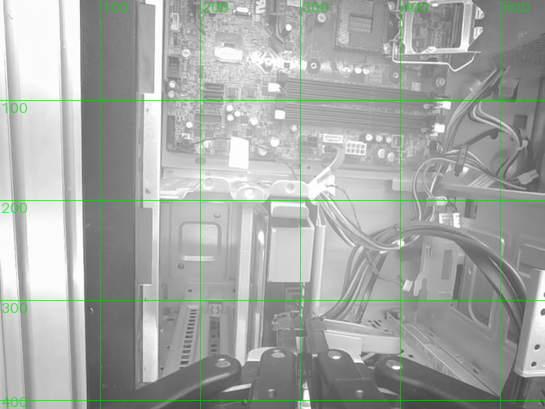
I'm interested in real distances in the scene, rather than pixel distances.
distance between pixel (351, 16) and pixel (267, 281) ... 24.4 cm
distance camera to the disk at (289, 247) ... 15.9 cm
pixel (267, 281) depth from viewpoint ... 16.2 cm
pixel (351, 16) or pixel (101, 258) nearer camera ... Pixel (101, 258)
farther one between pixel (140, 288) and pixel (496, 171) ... Pixel (496, 171)
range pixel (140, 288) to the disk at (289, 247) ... 6.7 cm
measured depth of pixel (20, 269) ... 28.9 cm
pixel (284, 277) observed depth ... 16.0 cm
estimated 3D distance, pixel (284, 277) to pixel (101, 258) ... 7.9 cm
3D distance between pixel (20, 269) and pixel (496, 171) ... 43.8 cm
